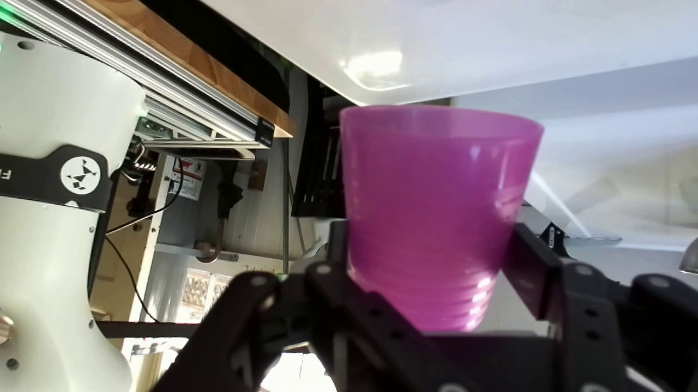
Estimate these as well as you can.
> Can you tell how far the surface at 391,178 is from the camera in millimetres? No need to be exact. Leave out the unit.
128
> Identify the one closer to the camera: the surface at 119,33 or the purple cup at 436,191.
purple cup at 436,191
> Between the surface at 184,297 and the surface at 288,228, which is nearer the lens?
surface at 288,228
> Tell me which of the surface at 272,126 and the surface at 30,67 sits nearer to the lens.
surface at 30,67
